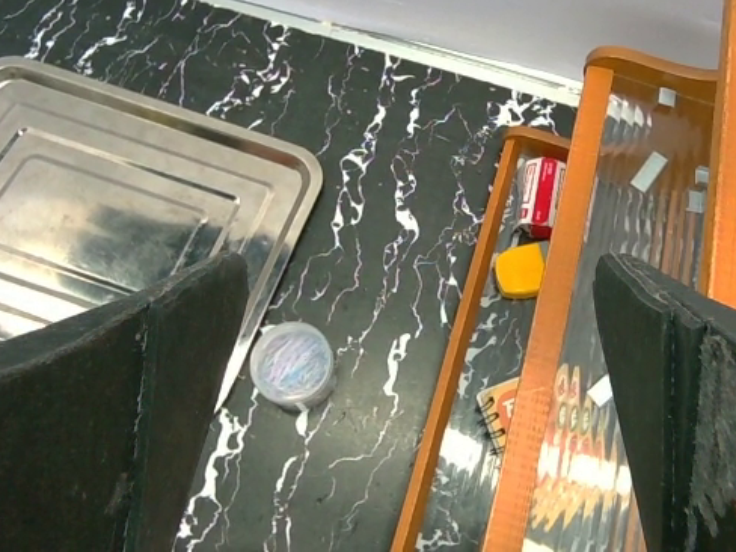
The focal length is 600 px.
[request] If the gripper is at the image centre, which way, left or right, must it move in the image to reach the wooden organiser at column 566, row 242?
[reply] right
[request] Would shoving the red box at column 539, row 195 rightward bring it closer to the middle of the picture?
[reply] no
